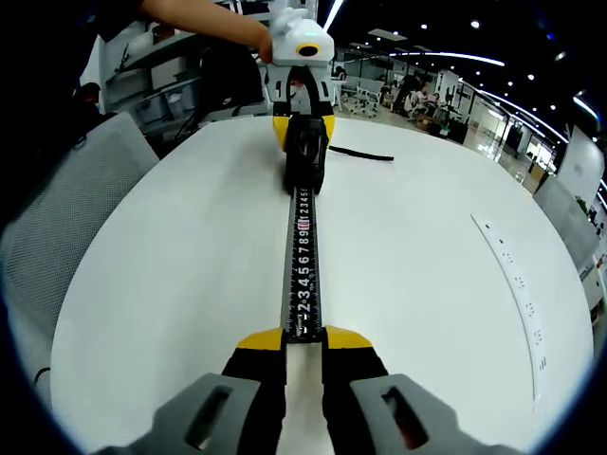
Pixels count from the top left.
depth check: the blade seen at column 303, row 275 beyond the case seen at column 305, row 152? No
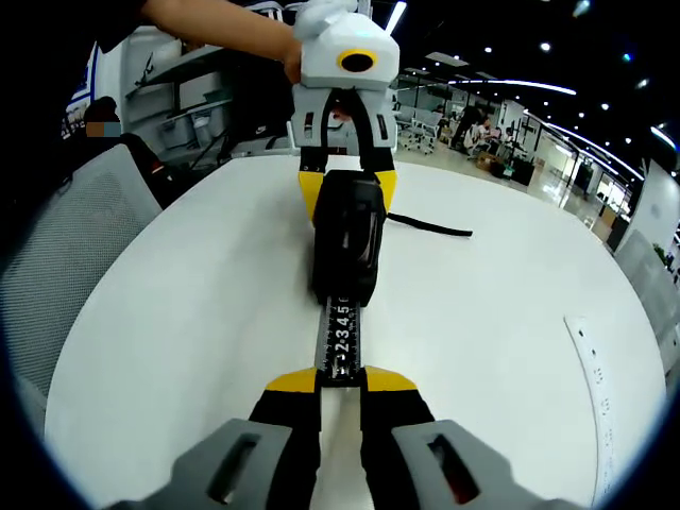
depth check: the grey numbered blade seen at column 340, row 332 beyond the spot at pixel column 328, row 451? Yes
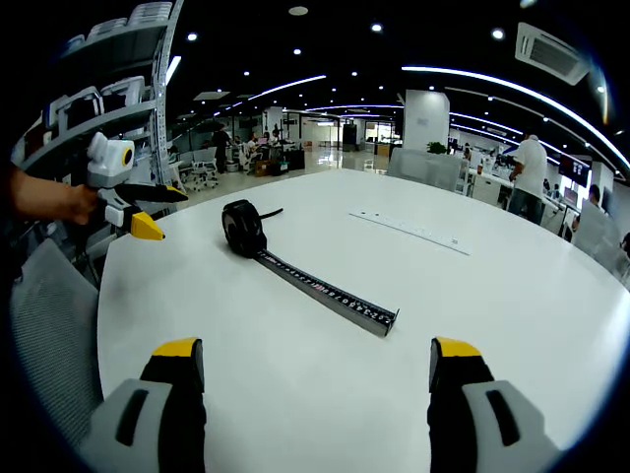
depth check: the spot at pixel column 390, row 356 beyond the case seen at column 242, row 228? No
